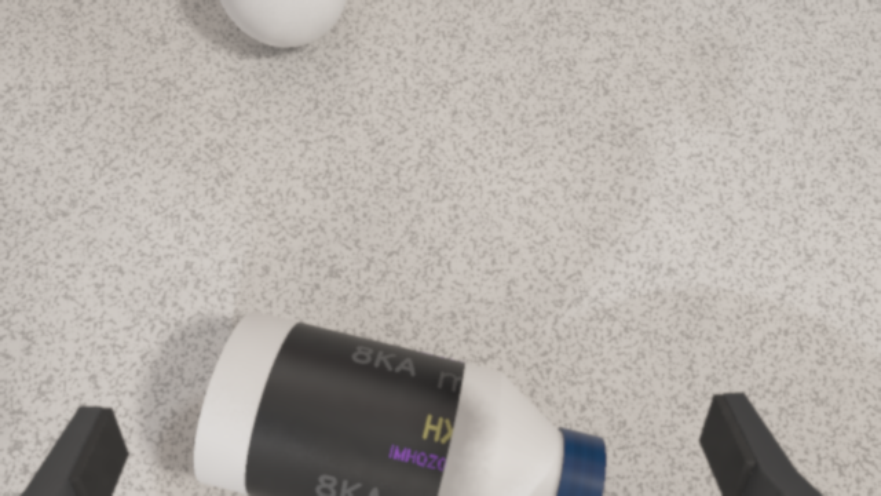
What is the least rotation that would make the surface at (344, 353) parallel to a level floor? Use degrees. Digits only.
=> 42
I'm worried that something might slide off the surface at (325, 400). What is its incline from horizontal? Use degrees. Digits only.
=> 6
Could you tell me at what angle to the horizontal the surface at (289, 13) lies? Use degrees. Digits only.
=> 68
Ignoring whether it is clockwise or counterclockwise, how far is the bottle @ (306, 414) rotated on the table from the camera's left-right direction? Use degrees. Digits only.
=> 13
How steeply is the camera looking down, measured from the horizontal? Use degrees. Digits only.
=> 71
